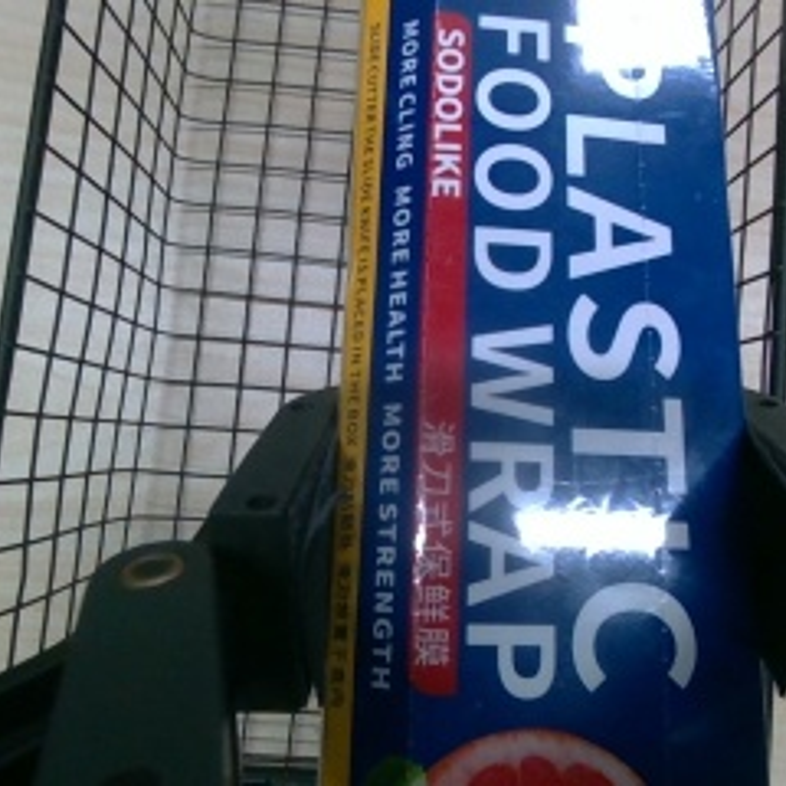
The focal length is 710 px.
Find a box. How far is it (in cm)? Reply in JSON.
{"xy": [542, 659], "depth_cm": 7.7}
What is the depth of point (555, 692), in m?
0.076
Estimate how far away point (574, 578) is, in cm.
8.0
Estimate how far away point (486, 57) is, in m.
0.096
